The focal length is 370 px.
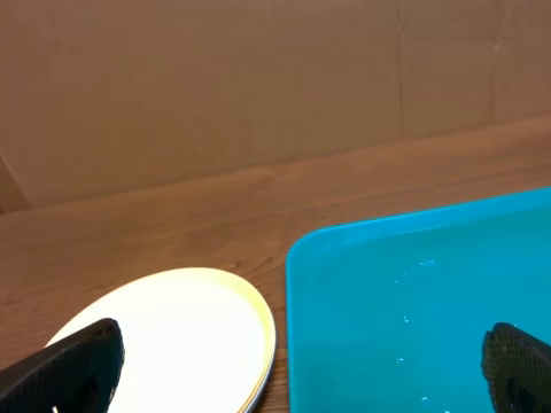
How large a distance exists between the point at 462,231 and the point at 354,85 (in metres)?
0.301

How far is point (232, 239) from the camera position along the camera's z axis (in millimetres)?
446

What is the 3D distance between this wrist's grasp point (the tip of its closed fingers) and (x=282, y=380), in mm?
196

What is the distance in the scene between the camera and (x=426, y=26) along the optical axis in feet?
1.702

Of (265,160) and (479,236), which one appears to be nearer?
(479,236)

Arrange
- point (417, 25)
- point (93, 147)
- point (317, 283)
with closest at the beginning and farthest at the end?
point (317, 283) → point (417, 25) → point (93, 147)

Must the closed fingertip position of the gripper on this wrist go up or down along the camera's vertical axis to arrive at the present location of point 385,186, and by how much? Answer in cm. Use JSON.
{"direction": "up", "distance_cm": 6.0}

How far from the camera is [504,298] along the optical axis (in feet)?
0.907

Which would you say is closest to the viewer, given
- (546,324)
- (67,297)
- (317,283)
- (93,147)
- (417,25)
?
(546,324)

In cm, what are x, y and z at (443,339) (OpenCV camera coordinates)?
(12.2, 9.6, 26.0)

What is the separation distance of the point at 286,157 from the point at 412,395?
446mm

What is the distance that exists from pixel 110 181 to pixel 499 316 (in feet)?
1.970

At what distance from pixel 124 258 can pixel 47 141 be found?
11.33 inches

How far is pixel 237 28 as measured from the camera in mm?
528

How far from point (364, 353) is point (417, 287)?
80 millimetres

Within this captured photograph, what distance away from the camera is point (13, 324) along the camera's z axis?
40.1 centimetres

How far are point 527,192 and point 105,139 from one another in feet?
1.950

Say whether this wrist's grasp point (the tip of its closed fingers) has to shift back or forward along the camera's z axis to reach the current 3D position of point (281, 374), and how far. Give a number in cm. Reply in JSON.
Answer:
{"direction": "forward", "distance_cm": 17.7}

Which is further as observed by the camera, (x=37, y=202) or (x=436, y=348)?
(x=37, y=202)

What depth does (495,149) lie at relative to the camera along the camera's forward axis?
487mm

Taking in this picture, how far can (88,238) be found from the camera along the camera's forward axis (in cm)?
52.9

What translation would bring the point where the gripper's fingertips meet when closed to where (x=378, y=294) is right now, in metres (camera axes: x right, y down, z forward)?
(0.081, 0.041, 0.217)

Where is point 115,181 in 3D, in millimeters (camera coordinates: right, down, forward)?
(-268, -42, 650)

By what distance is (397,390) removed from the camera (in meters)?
0.236

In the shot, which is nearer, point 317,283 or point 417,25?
point 317,283

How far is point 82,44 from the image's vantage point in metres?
0.543

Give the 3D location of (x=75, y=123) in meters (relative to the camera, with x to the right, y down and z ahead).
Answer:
(-0.309, -0.129, 0.601)
